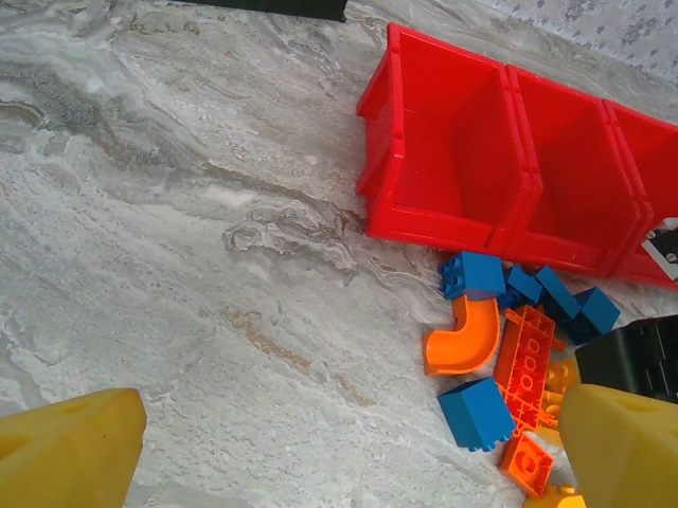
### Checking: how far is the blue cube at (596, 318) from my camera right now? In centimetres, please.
35.9 centimeters

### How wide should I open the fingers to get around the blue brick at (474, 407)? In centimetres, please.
4.2 centimeters

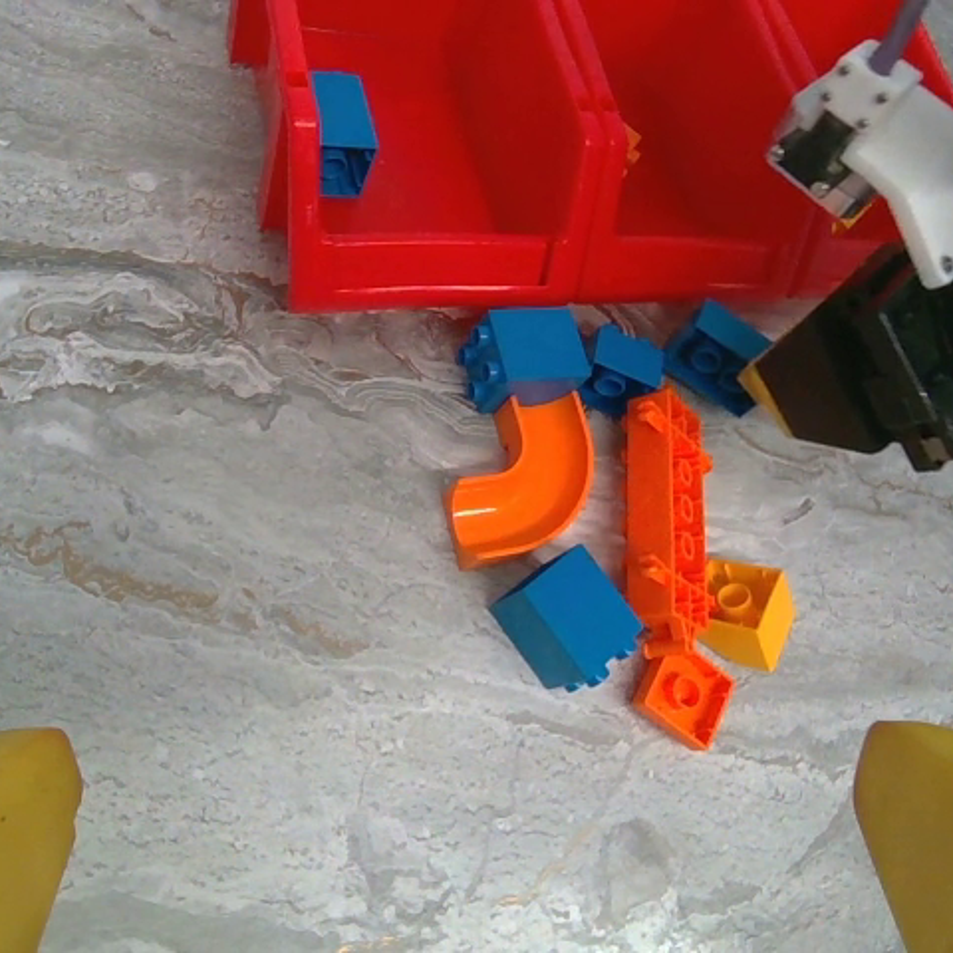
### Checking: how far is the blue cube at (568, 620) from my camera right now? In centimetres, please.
27.3 centimeters

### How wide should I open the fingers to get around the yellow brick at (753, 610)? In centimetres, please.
3.6 centimeters

